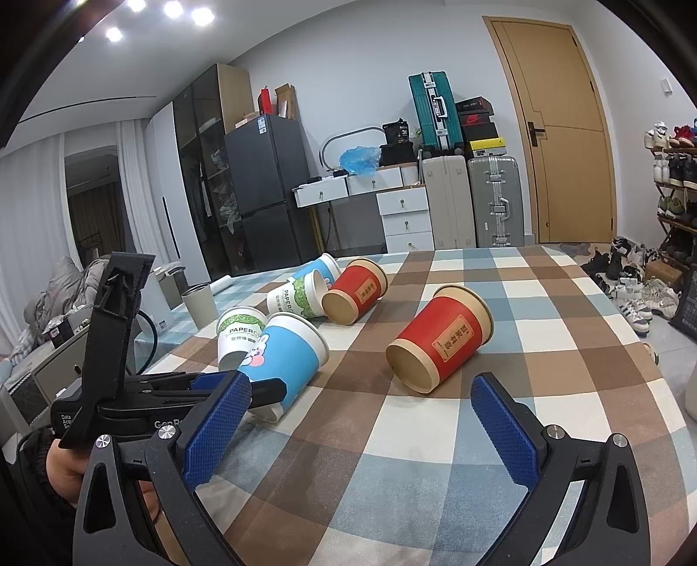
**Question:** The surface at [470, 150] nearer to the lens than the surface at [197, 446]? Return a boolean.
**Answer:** false

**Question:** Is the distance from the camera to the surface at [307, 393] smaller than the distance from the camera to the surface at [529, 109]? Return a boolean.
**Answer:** true

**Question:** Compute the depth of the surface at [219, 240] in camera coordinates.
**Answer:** approx. 9.6 feet

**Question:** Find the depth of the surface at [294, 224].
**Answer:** approx. 7.4 feet

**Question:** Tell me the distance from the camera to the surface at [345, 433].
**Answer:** approx. 0.7 feet

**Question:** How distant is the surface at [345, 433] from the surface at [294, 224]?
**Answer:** approx. 7.4 feet

